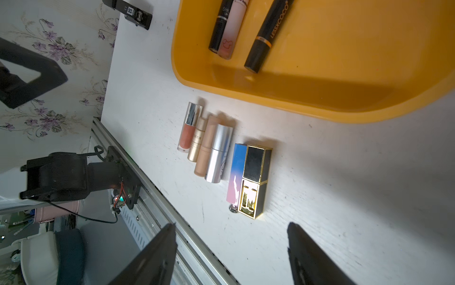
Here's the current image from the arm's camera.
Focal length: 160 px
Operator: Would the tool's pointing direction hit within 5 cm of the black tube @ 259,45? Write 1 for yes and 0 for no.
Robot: 0
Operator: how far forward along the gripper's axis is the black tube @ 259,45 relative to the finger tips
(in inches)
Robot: About 5.6 in along the axis.
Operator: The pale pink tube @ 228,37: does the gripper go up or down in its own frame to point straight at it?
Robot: Move up.
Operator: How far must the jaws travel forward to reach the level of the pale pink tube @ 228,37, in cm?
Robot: Still 18.4 cm.
